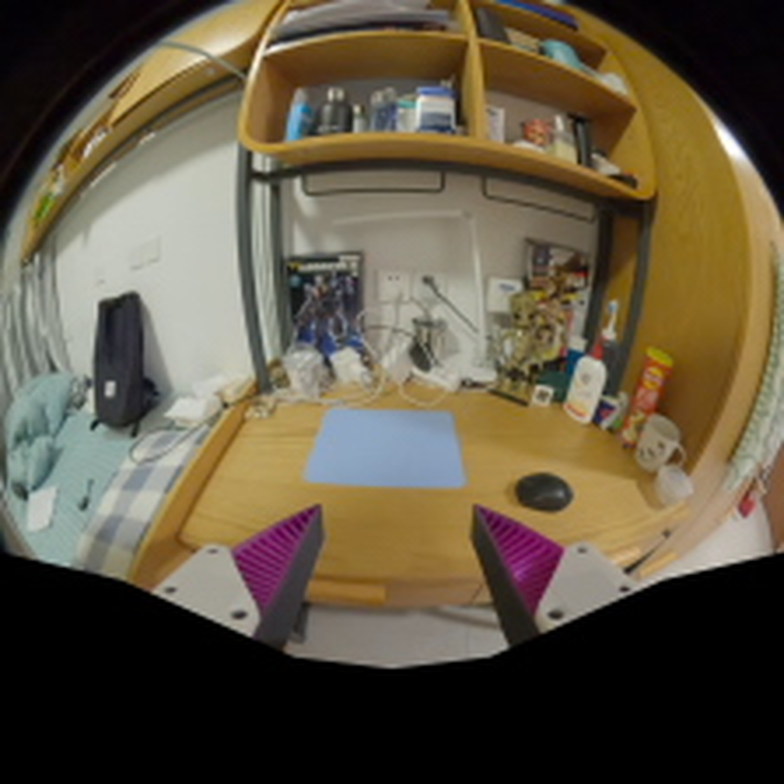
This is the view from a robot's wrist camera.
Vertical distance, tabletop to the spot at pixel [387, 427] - 0.0 centimetres
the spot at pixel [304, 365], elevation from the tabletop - 7.7 centimetres
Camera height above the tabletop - 37.0 centimetres
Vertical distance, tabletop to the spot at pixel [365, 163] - 51.4 centimetres
